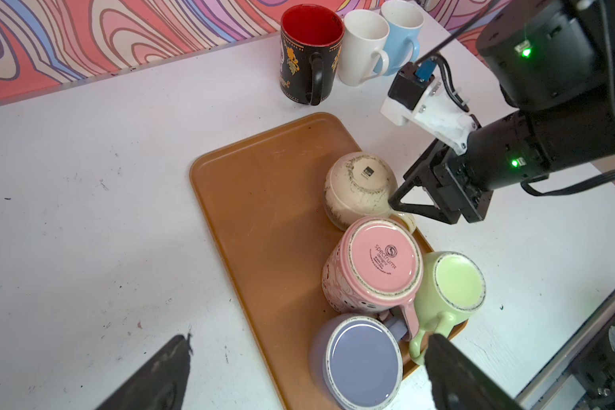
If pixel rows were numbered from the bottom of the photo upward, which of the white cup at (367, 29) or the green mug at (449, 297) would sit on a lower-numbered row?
the green mug
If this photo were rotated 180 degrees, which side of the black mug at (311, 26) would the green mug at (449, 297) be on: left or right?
left
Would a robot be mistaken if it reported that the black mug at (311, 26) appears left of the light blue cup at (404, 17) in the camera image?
no
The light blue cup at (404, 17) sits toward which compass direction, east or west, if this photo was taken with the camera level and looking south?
west
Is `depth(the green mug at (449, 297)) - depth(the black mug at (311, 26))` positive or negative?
negative
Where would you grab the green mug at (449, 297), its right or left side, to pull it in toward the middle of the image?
left
